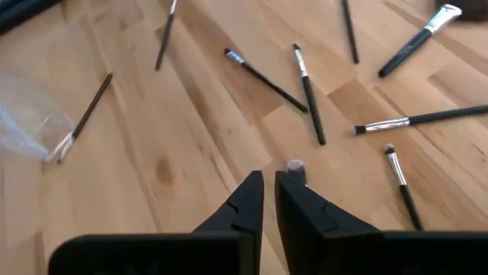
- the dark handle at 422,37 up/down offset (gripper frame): 6 cm up
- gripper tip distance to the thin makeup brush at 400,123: 19 cm
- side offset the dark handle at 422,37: 18 cm right
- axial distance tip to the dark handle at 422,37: 19 cm
